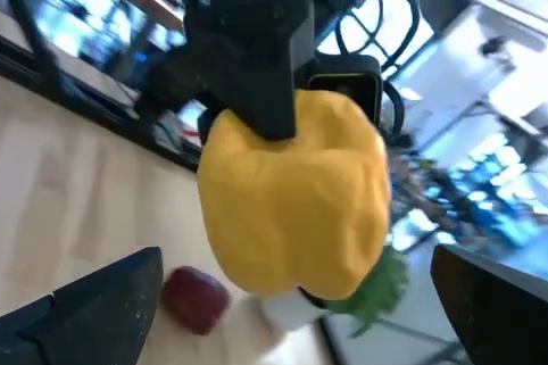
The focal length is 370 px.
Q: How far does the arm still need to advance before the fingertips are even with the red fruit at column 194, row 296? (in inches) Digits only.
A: 10.5
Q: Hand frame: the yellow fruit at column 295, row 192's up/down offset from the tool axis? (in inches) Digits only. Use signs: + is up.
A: 0.6
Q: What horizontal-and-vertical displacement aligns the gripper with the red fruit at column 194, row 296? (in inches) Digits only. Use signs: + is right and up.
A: [-4.0, -7.8]
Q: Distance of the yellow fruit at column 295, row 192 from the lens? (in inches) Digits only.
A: 5.0
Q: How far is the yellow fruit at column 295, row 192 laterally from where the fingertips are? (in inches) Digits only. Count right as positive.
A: -0.1
